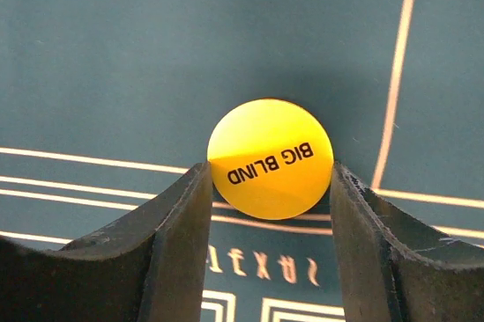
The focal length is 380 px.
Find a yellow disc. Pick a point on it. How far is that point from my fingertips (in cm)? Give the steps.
Where the fingertips would meet: at (270, 193), depth ≈ 14.8 cm
Yellow disc: at (269, 144), depth ≈ 13.8 cm
Ahead = object depth − fingertip depth = 13.8 − 14.8 = -1.0 cm
Right of the fingertips ≈ 0.0 cm
Down from the fingertips ≈ -1.9 cm
Distance = √(ahead² + right² + down²) = √((-1.0)² + 0.0² + (-1.9)²) = 2.1 cm
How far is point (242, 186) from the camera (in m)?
0.143
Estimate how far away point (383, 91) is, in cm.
14.2
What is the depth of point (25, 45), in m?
0.148
